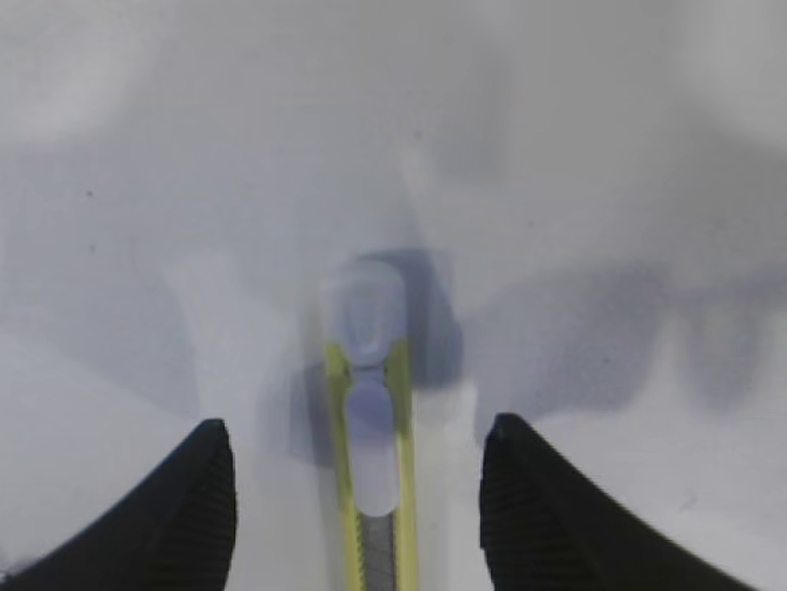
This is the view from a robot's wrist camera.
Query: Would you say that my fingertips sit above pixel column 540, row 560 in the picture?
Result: yes
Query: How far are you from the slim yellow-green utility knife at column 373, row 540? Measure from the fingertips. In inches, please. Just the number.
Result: 1.0
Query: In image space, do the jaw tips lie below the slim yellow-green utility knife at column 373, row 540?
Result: no
